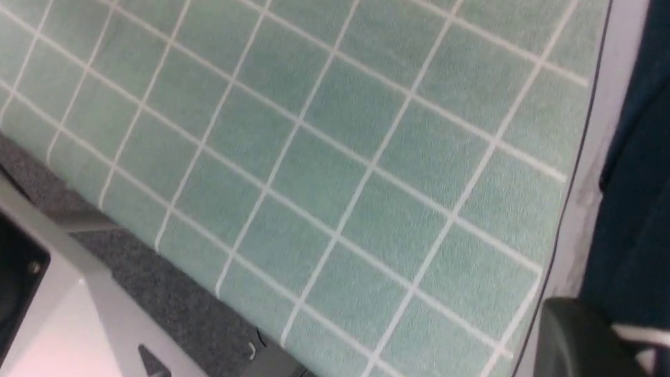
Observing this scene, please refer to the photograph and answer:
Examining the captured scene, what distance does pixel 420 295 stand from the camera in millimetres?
309

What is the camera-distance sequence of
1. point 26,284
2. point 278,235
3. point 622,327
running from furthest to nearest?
point 26,284 > point 278,235 > point 622,327

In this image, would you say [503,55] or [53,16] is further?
[53,16]

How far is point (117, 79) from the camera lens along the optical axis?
15.52 inches

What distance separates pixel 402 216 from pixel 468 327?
2.48 inches

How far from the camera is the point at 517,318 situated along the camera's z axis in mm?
289

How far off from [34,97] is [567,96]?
0.338m

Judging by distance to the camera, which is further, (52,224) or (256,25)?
(52,224)

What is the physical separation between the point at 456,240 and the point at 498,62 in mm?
88

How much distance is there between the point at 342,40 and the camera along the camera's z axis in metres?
0.331

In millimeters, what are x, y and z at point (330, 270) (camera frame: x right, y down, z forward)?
(-2, 44, 330)

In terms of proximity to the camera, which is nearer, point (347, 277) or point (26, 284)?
point (347, 277)

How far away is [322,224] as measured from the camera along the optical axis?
1.090ft

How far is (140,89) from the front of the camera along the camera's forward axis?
0.387 metres

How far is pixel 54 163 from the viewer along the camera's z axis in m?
0.415

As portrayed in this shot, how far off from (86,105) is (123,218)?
0.078 meters

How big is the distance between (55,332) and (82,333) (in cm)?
1.7

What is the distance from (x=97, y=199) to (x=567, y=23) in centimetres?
29.3

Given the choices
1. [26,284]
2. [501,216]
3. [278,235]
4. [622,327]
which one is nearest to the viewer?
[622,327]

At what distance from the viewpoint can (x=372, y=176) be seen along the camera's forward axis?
321 millimetres

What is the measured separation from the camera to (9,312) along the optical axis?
1.294 feet

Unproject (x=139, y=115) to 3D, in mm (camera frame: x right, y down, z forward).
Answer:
(-120, -45, 387)

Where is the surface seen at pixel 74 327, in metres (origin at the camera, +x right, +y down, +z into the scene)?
(-0.172, 0.092, 0.414)
